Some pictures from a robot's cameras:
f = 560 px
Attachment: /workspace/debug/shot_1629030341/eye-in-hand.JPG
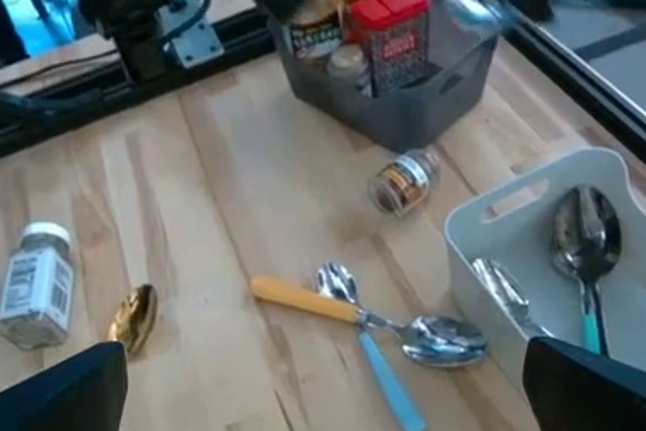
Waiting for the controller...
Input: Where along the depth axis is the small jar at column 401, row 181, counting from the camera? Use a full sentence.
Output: The distance from the camera to the small jar at column 401, row 181 is 45.6 cm.
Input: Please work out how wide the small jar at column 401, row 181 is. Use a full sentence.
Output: Side to side, the width of the small jar at column 401, row 181 is about 4.0 cm.
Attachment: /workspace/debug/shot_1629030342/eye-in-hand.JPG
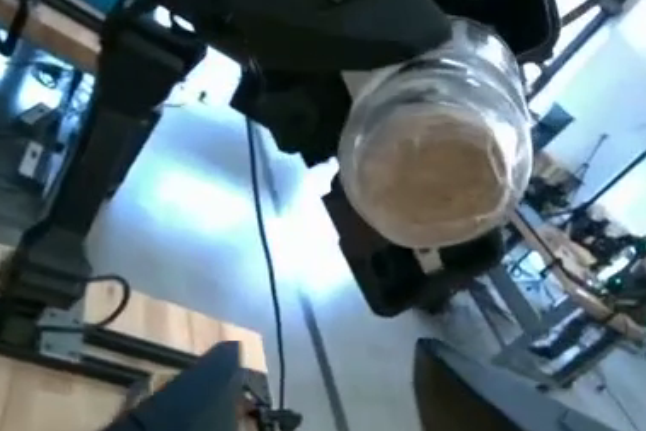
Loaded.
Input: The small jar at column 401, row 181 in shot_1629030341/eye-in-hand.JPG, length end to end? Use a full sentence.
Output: Tip to tip, the small jar at column 401, row 181 in shot_1629030341/eye-in-hand.JPG measures about 6.3 cm.
